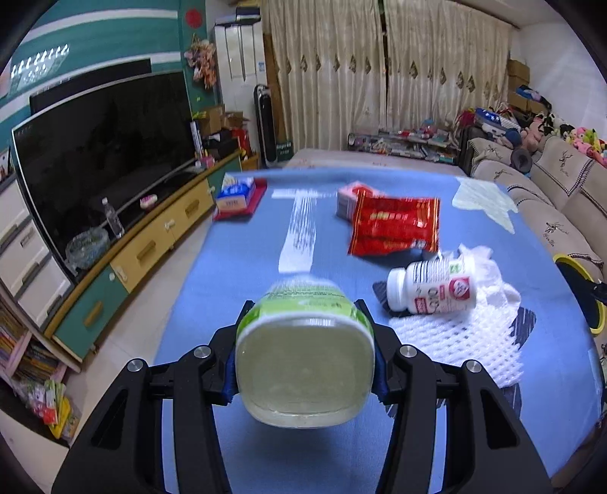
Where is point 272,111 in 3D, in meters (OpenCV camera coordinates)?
(-0.299, -1.441, 2.097)

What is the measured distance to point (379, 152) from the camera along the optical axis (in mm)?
2256

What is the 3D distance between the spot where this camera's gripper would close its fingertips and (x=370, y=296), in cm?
12.4

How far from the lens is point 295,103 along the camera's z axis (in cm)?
240.0

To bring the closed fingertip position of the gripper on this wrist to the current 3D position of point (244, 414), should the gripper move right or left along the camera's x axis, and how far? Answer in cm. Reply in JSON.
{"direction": "left", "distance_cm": 4.4}

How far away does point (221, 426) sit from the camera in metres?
0.14

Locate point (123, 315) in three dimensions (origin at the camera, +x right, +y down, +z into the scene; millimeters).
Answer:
(-1039, 379, 1036)

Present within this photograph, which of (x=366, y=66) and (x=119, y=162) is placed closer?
(x=119, y=162)

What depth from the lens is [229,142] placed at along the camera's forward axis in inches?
74.54

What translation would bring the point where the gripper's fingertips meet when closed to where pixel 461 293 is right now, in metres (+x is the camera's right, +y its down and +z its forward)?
(0.129, -0.001, 0.023)

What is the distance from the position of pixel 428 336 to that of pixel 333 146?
2820 mm

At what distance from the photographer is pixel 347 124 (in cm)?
244.3

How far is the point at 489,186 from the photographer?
1.256 feet

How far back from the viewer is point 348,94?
2223mm

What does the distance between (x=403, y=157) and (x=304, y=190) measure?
7.231 ft

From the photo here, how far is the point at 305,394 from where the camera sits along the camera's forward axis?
7.3cm

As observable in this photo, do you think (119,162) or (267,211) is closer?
(267,211)

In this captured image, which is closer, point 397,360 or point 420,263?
point 397,360

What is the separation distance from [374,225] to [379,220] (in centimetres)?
1.0

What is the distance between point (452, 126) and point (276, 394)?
3021 millimetres

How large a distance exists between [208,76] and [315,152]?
4.685ft

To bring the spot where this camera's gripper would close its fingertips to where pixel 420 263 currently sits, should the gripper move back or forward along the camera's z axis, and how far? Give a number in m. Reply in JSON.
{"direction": "forward", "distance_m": 0.060}

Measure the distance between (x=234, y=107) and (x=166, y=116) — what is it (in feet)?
2.95

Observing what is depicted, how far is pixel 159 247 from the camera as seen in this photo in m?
1.27

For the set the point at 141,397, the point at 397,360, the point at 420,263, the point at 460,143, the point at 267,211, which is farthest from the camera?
the point at 460,143

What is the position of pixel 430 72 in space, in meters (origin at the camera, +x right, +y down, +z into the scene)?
(1.457, -2.013, 1.751)

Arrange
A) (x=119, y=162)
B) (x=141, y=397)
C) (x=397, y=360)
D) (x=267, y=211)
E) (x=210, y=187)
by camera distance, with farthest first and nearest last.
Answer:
1. (x=210, y=187)
2. (x=119, y=162)
3. (x=267, y=211)
4. (x=397, y=360)
5. (x=141, y=397)
